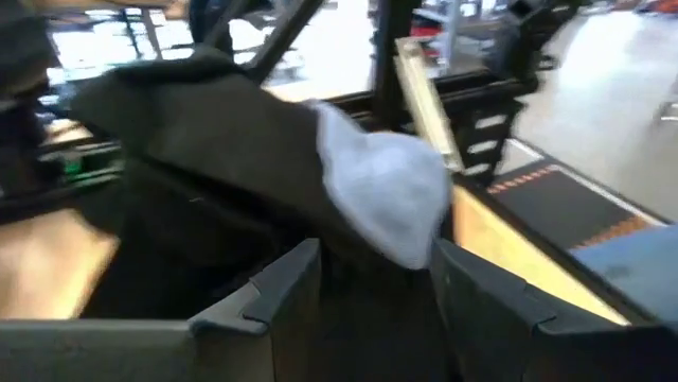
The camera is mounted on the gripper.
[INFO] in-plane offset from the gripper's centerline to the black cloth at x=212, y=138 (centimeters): 6.1 to the left, then 3.0 up
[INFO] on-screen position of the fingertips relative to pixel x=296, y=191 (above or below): below
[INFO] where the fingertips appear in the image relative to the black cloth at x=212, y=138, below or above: below
